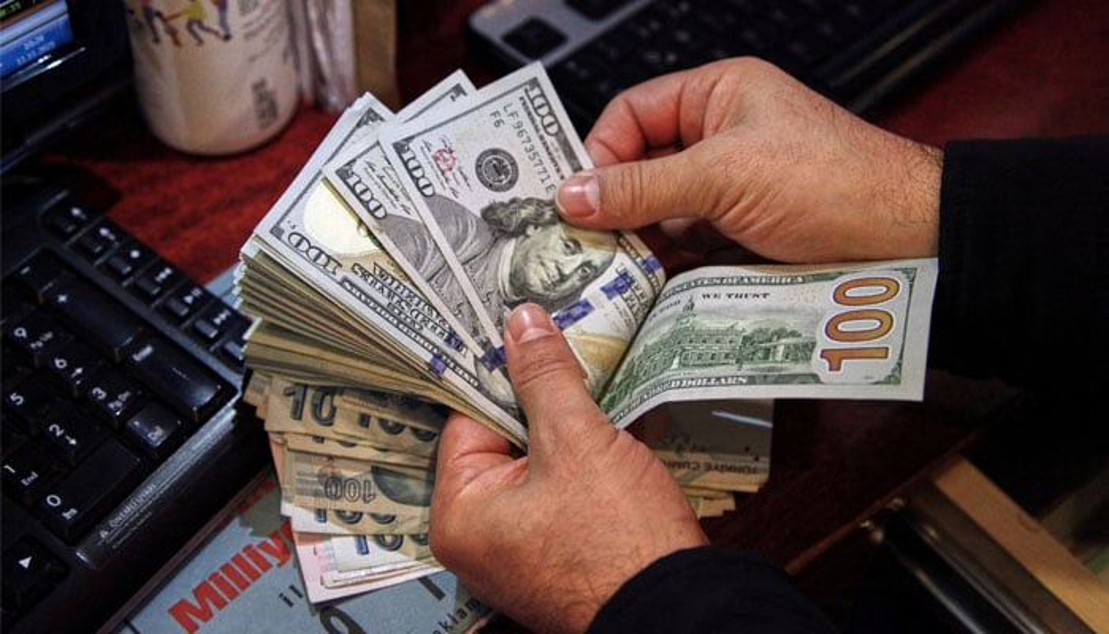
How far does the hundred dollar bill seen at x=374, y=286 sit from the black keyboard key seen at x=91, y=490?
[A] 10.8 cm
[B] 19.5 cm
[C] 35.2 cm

A

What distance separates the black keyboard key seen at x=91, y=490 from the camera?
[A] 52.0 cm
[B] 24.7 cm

A

